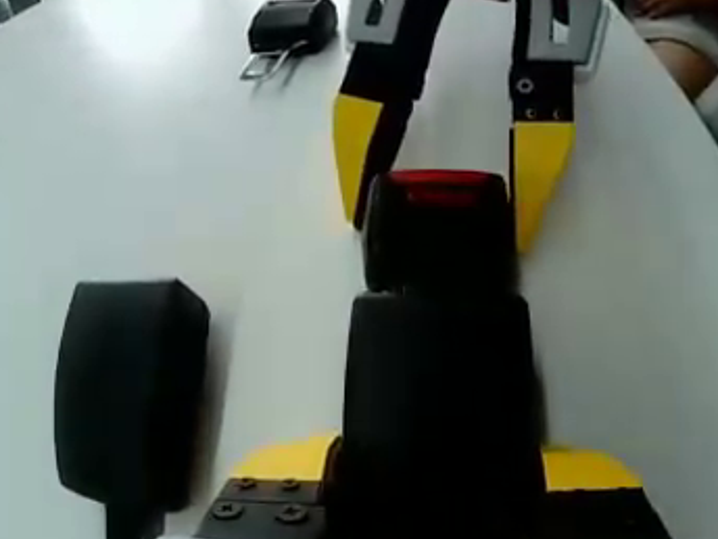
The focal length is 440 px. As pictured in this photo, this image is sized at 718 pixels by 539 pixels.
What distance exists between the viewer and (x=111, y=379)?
0.380 ft

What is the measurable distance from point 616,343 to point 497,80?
15.5 cm

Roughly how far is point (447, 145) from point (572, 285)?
3.36 inches

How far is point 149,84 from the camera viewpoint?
257 mm

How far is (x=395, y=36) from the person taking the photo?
15.1 cm

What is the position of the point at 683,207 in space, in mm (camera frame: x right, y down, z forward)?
(145, -26, 159)

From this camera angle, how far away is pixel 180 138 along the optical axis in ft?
0.71

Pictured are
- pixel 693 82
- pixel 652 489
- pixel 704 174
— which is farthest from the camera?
pixel 693 82

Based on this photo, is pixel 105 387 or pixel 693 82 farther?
pixel 693 82

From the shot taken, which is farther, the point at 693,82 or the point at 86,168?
the point at 693,82

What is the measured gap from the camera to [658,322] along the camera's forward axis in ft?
0.44

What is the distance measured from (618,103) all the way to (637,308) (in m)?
0.13

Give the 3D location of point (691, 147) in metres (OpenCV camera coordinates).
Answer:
(0.174, -0.062, 0.178)

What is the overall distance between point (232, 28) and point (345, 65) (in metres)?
0.12

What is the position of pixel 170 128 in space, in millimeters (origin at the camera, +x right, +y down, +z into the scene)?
(-109, -76, 224)

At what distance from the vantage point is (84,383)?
0.12 metres

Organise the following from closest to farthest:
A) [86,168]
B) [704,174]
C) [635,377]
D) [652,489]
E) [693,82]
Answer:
[652,489], [635,377], [704,174], [86,168], [693,82]

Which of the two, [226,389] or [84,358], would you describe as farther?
[226,389]

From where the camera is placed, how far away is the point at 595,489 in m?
0.08

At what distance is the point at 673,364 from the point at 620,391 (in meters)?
0.03

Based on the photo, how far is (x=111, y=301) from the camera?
127 millimetres

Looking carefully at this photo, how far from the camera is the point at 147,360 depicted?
120 millimetres

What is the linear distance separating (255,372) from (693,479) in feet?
0.50
